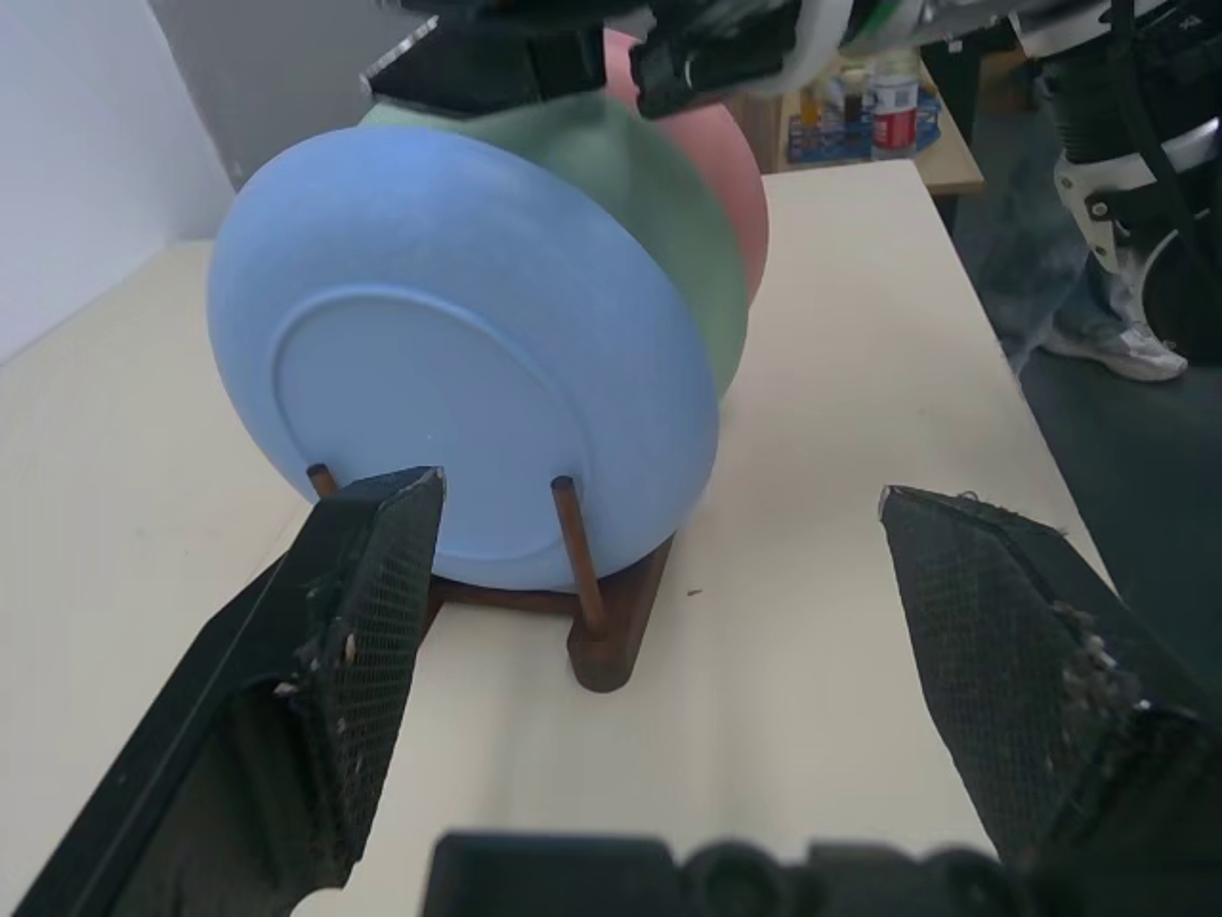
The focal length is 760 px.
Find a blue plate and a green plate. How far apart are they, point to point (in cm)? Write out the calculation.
Blue plate: pixel (426, 300), depth ~ 19.3 cm
Green plate: pixel (583, 138), depth ~ 21.0 cm
Gap across the image ~ 6.3 cm
Depth gap = 21.0 - 19.3 = 1.7 cm
Distance = sqrt(gap across the image**2 + depth gap**2) = sqrt(6.3**2 + 1.7**2) = 6.5 cm
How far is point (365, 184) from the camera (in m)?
0.189
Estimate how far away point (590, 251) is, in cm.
19.2
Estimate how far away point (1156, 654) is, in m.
0.061
